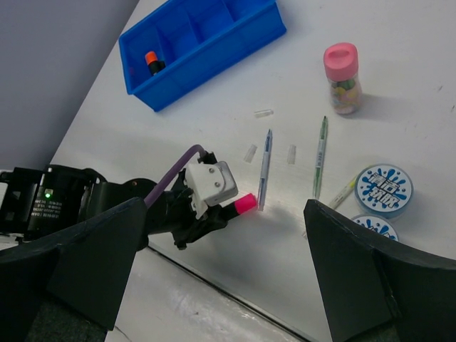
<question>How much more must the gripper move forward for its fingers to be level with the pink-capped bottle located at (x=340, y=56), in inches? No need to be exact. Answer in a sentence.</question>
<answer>Counting only the direction the gripper points, the pink-capped bottle located at (x=340, y=56) is ahead of the jaw tips by 10 in.</answer>
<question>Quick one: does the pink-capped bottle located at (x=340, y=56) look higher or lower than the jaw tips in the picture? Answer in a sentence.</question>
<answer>In the picture, the pink-capped bottle located at (x=340, y=56) appears higher than the jaw tips.</answer>
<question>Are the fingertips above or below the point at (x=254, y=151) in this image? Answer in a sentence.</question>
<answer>In the image, the fingertips are below the point at (x=254, y=151).</answer>
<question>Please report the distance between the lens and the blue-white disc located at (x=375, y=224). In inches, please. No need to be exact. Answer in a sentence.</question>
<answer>From where the picture was taken, the blue-white disc located at (x=375, y=224) is about 13 in away.</answer>
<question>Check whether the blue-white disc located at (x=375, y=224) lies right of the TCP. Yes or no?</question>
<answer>Yes.</answer>
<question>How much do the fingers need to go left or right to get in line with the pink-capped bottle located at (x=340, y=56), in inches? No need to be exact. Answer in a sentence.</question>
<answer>The lateral move that lines the hand up with the pink-capped bottle located at (x=340, y=56) is 5 in right.</answer>
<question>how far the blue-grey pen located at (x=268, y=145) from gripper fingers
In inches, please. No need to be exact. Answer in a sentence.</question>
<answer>The distance from the fingertips to the blue-grey pen located at (x=268, y=145) is 14 in.</answer>
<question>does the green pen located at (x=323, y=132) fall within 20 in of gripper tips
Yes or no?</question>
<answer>Yes.</answer>
